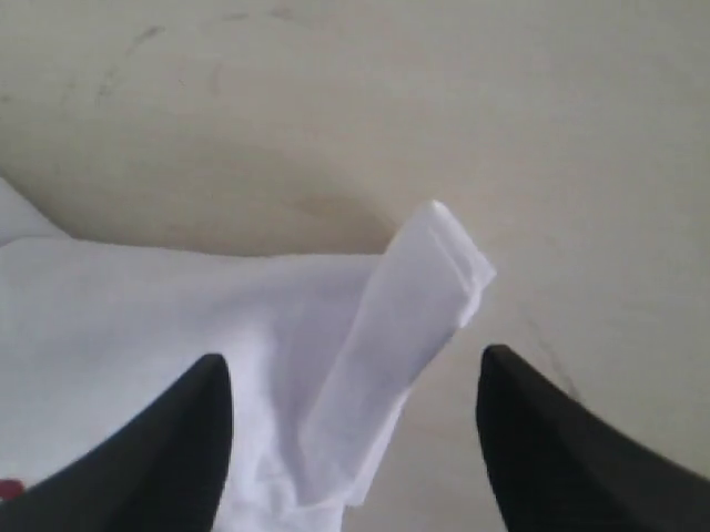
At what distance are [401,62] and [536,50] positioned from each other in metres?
0.043

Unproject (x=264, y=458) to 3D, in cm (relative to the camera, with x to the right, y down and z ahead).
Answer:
(-3.0, 7.3, 18.6)

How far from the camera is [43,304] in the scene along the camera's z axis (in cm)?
19.6

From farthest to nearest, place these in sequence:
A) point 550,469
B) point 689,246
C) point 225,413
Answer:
point 689,246 → point 225,413 → point 550,469

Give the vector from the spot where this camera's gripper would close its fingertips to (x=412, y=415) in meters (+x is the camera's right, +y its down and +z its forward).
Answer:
(0.019, 0.026, 0.068)

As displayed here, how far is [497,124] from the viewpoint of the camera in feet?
0.583

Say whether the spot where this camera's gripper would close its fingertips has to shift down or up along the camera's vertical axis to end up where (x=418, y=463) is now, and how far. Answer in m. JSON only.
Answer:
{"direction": "down", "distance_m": 0.043}

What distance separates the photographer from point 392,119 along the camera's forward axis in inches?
7.21

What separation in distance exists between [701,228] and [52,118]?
22.3 centimetres

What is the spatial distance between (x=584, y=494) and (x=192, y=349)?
140 mm

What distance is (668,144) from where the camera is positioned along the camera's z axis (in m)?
0.170

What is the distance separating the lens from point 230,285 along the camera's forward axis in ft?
0.601

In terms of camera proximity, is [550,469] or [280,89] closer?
[550,469]

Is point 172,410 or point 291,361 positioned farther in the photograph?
point 291,361

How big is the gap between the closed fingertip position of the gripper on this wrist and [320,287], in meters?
0.062

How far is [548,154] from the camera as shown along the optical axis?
0.576 ft

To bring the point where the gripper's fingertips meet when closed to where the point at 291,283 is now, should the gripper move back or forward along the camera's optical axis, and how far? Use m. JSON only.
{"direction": "forward", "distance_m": 0.060}

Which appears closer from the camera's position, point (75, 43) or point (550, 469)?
point (550, 469)

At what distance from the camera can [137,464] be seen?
0.245 ft

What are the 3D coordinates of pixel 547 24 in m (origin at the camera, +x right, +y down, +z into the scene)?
(0.061, -0.069, 0.174)

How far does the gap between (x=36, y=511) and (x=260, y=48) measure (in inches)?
6.27

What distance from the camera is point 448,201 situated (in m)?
0.182

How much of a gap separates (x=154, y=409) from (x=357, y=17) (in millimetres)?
142

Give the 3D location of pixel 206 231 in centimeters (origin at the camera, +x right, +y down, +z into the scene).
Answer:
(-5.3, -0.4, 19.6)

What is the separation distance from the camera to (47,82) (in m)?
0.202

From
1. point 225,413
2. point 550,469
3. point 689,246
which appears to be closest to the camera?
point 550,469

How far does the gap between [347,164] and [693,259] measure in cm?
11.3
